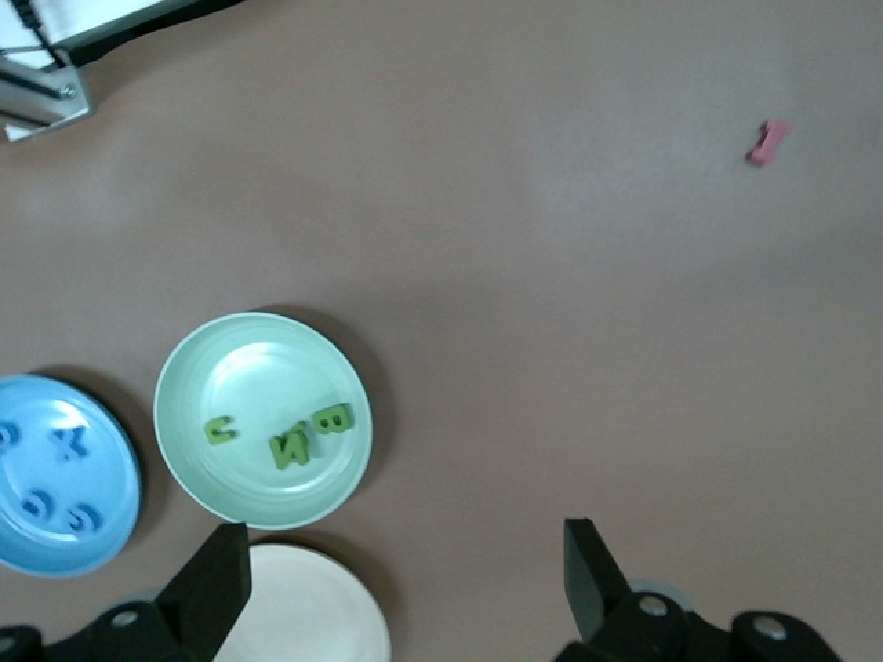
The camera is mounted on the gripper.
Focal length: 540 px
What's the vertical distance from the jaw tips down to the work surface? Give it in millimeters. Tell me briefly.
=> The tool tip's height over the work surface is 307mm.
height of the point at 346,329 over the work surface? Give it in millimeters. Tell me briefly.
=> Relative to the work surface, the height of the point at 346,329 is 0mm.
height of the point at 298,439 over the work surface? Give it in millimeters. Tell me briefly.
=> Relative to the work surface, the height of the point at 298,439 is 18mm.
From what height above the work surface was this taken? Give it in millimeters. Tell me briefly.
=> The lens's height over the work surface is 458mm.
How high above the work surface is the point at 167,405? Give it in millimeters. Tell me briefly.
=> Measured up from the work surface, the point at 167,405 is at 22mm.
